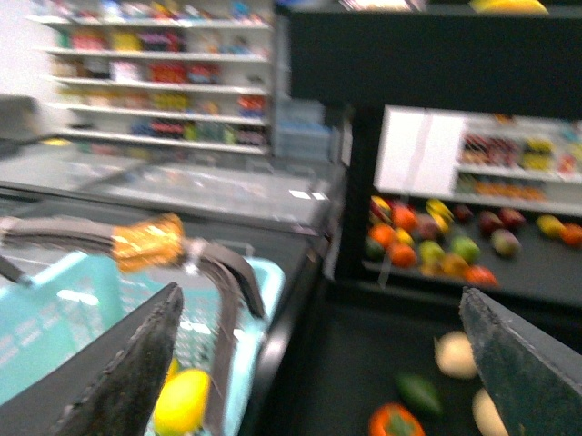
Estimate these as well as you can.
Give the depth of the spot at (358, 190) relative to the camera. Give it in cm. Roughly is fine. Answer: Roughly 82 centimetres.
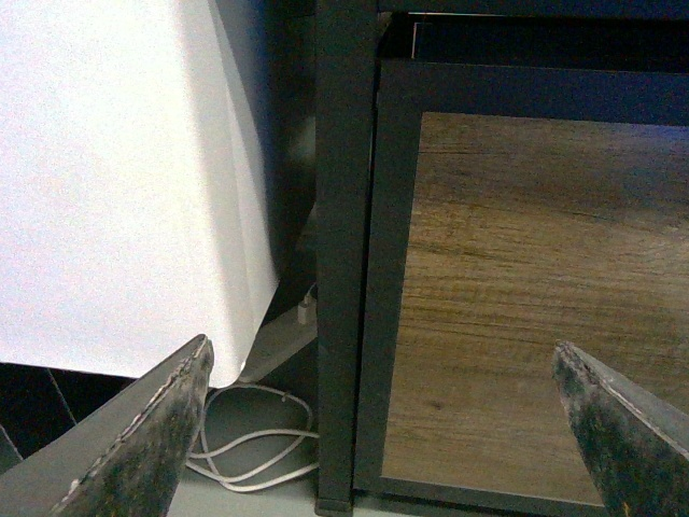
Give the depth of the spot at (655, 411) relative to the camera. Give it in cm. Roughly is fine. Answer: Roughly 7 centimetres.
